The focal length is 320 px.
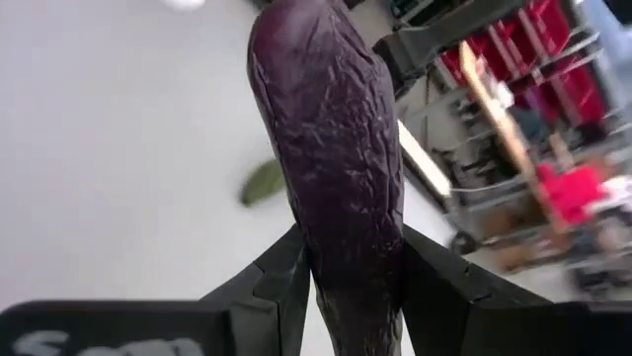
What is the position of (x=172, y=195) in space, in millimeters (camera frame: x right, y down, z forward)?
(-133, 14, 292)

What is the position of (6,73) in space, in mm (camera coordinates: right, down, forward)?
(-233, -79, 238)

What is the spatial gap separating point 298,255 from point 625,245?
12.689 ft

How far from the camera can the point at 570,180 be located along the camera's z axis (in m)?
2.407

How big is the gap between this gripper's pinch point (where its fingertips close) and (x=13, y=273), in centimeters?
22.7

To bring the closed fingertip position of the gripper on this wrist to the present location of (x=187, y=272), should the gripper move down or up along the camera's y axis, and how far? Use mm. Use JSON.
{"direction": "down", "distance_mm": 62}

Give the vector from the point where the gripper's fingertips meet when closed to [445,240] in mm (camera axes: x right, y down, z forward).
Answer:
(253, 107, 542)

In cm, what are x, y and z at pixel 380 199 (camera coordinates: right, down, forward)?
(1.6, 0.5, 8.0)

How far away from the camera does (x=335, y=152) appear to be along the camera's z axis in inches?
2.99

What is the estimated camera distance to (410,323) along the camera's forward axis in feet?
0.280

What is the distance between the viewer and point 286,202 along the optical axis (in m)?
0.388

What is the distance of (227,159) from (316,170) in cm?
29.0

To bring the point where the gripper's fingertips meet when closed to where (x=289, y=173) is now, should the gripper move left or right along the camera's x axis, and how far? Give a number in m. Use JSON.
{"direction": "left", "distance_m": 0.017}

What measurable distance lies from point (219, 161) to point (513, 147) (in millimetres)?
2496

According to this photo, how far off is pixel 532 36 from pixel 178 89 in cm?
403.1

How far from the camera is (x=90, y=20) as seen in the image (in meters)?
0.298

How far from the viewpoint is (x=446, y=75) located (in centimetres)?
359.3

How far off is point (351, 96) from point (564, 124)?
4.792 meters

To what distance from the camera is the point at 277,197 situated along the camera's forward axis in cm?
38.0

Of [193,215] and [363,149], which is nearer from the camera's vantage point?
[363,149]

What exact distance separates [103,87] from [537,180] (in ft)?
9.455

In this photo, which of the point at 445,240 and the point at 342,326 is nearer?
the point at 342,326

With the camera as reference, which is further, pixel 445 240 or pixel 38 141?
pixel 445 240

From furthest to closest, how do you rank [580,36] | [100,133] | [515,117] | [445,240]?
1. [580,36]
2. [515,117]
3. [445,240]
4. [100,133]

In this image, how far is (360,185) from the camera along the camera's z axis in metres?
0.078

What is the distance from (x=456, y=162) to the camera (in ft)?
10.234

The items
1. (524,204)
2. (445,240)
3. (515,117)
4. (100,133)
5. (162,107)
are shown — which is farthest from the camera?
(524,204)
